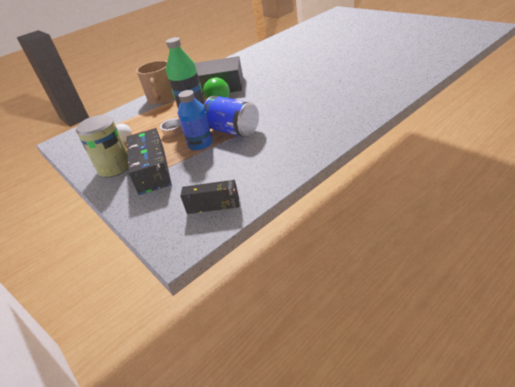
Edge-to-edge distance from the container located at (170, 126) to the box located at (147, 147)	4.1 cm
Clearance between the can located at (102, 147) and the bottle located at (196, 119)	12.4 cm
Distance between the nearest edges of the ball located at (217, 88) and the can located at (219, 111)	6.0 cm
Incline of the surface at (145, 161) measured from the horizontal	0°
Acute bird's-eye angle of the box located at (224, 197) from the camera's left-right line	1°
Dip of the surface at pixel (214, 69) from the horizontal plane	2°
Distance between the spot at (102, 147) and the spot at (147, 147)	8.6 cm
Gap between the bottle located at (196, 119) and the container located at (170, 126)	4.2 cm
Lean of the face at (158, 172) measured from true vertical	0°
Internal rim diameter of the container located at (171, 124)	4.9 cm
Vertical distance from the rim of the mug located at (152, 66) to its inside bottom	8.6 cm
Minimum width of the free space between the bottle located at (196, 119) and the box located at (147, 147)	5.1 cm
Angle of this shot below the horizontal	39°
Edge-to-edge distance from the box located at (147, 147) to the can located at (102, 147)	0.7 cm
